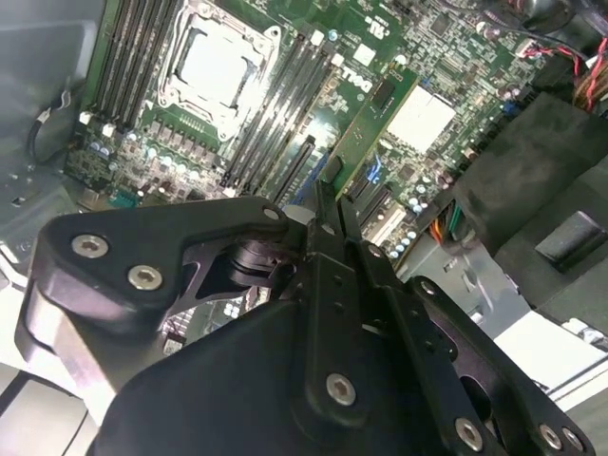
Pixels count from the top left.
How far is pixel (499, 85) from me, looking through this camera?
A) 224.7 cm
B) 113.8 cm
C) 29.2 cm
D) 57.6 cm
C
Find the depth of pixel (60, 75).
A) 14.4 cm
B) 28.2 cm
B
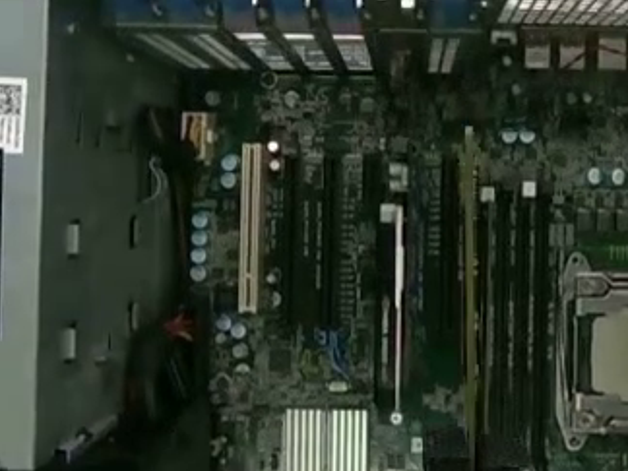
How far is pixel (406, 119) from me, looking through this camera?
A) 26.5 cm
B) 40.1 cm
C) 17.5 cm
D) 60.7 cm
B
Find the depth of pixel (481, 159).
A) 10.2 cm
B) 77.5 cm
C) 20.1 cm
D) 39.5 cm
D
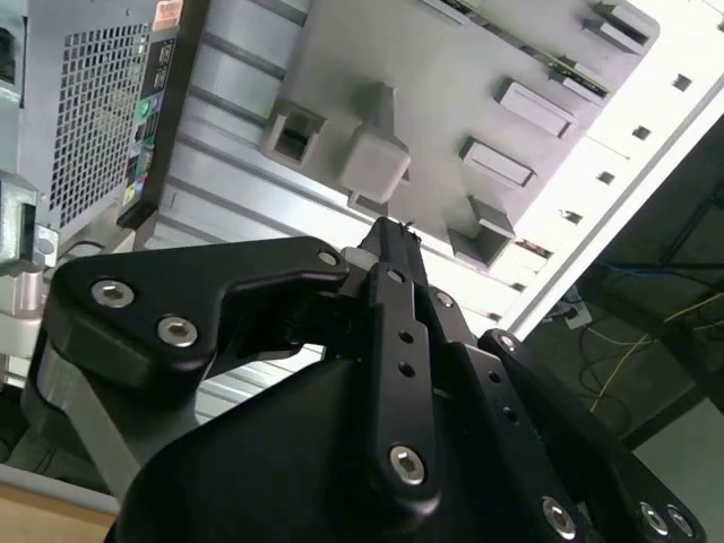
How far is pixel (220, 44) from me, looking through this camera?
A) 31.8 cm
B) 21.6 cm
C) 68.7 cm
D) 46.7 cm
A
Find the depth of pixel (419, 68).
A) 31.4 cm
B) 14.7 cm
A
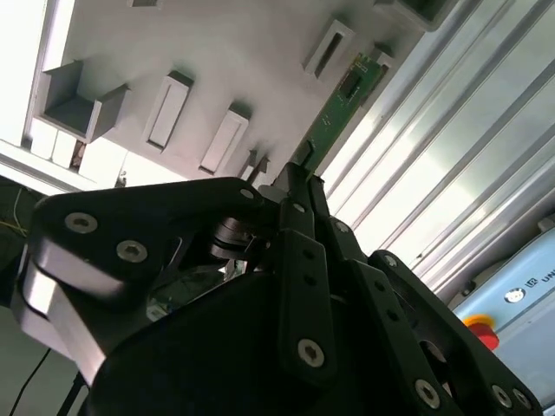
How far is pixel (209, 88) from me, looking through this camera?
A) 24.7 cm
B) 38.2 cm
A
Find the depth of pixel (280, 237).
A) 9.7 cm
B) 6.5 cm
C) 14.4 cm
A
